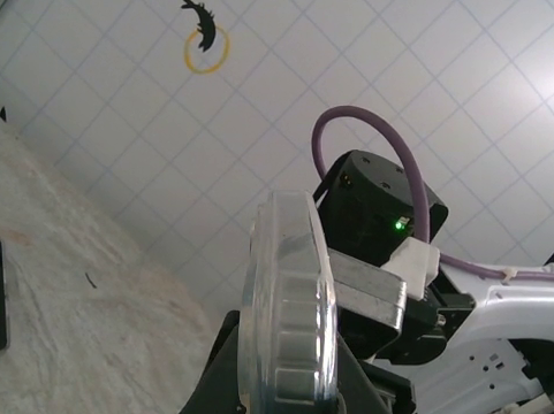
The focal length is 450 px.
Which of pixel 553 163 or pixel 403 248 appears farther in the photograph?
pixel 553 163

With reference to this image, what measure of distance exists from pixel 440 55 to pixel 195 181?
1.463 ft

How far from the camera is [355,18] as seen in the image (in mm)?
681

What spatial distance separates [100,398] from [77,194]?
335mm

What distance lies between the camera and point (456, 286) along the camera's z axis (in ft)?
1.135

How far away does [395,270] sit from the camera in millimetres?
190

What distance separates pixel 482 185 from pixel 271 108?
37.4cm

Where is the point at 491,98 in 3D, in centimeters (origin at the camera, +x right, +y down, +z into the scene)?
(34.0, -17.3, 70.7)

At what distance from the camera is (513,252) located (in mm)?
782

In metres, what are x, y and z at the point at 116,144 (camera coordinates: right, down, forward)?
(-0.272, -0.107, 0.762)

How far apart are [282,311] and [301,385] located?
11 mm

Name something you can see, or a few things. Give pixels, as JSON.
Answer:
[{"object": "clear phone case", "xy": [281, 327]}]

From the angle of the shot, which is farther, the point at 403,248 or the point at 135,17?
the point at 135,17

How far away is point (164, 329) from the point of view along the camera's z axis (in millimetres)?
633

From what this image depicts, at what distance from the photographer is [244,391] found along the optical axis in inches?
2.71

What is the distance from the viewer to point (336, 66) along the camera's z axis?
0.704 m

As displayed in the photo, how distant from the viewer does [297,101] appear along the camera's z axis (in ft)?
2.377

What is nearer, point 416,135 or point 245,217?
point 416,135
